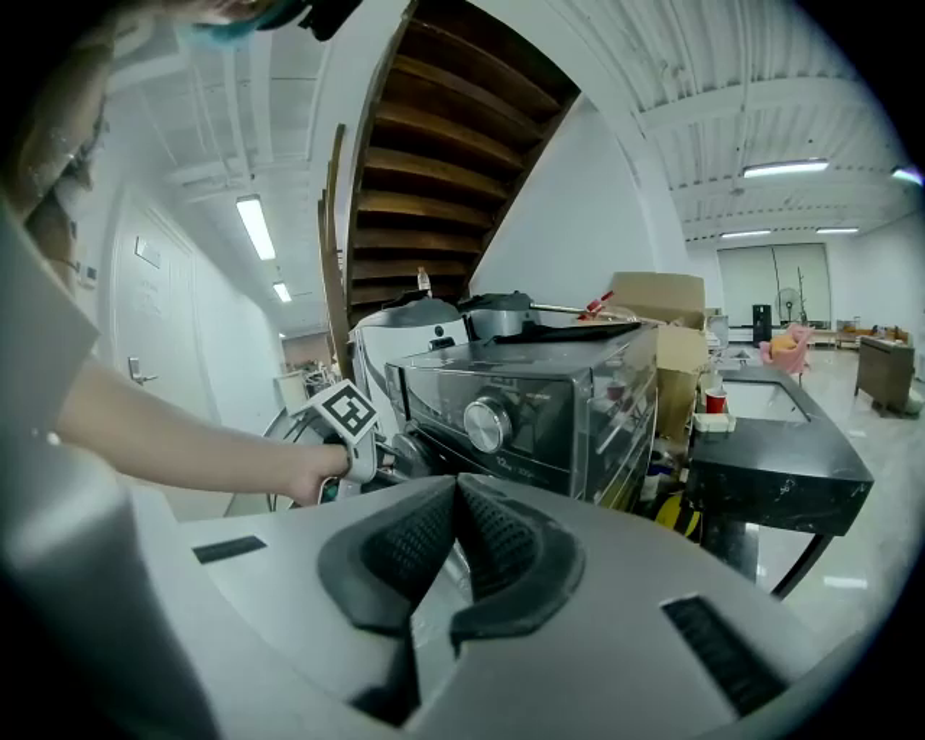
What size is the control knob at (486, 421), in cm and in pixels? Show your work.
Actual span ≈ 6.2 cm
Edges: (475, 400), (500, 449)
Span in the image = √((500 - 475)² + (449 - 400)²) = 55 px
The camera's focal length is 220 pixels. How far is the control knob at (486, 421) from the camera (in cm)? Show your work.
Depth = focal length · actual span / span in the image = 220 · 6.2 / 55 = 24.8 cm
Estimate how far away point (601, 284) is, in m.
1.306
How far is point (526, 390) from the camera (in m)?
0.213
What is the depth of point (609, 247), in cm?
118.8
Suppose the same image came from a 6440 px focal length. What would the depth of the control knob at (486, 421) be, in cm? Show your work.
Depth = focal length · actual span / span in the image = 6440 · 6.2 / 55 = 726.0 cm
